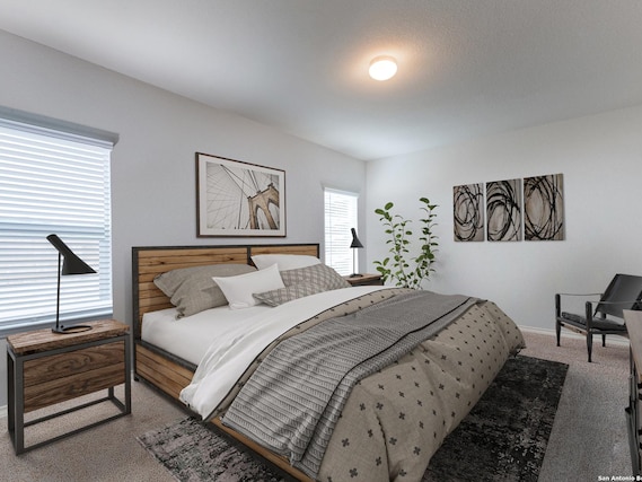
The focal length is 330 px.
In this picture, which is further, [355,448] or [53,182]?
[53,182]

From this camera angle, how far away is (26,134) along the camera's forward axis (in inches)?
96.8

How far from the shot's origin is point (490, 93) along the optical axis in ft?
10.2

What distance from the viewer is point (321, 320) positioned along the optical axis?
6.62ft

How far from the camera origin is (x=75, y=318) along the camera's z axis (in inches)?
104

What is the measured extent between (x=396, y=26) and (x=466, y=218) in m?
3.04

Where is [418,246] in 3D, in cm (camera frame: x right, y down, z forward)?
(152, 9, 509)

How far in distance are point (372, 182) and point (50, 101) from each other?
422 centimetres

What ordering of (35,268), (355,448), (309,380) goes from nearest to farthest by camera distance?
(355,448), (309,380), (35,268)

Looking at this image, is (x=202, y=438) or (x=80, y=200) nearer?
(x=202, y=438)

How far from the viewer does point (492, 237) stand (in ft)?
14.2

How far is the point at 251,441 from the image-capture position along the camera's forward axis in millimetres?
1727

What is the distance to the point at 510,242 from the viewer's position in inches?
165

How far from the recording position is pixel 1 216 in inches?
92.6

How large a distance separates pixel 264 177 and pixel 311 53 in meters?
1.76

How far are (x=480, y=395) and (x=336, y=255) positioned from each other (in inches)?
132

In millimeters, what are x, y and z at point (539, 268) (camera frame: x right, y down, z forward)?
(2720, 335, 3997)

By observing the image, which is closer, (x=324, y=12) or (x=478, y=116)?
(x=324, y=12)

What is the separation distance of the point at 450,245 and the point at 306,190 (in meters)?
2.23

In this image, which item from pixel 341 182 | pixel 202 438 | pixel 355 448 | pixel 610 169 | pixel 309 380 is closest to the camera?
pixel 355 448

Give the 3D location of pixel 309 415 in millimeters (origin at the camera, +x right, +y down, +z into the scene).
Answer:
(-43, 711, 1351)

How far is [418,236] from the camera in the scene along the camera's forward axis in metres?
5.08

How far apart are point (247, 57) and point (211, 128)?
1150 mm
